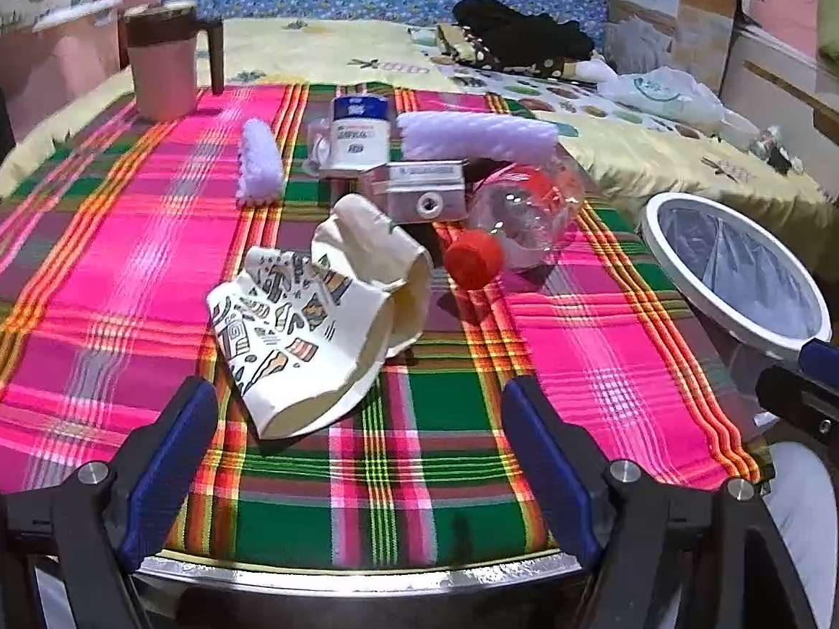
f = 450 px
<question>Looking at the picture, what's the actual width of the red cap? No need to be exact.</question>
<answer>It's about 3cm across.</answer>
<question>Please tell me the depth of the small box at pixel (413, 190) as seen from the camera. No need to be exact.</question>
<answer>The small box at pixel (413, 190) sits about 25cm away.</answer>
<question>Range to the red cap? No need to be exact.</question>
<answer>The red cap sits about 23cm away.</answer>
